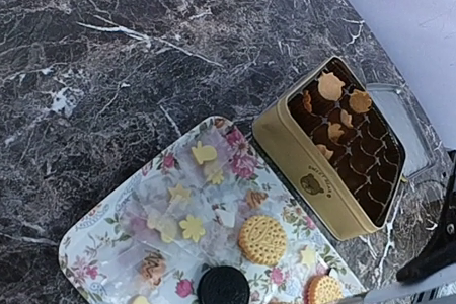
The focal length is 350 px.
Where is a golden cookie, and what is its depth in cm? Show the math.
Pixel: (262, 238)
Edges: (258, 264), (266, 217)
Size in pixels = √((266 − 258)² + (264 − 217)²) = 48 px
Physical size ≈ 4.5 cm
Depth = focal length × physical size / size in pixels = 350 × 4.5 / 48 = 32.8 cm
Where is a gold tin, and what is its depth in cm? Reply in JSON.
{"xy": [351, 217], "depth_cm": 37.2}
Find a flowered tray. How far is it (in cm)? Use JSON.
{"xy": [103, 250], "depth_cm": 24.1}
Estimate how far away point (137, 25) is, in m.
0.328
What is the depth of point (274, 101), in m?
0.415
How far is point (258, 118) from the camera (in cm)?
37.0
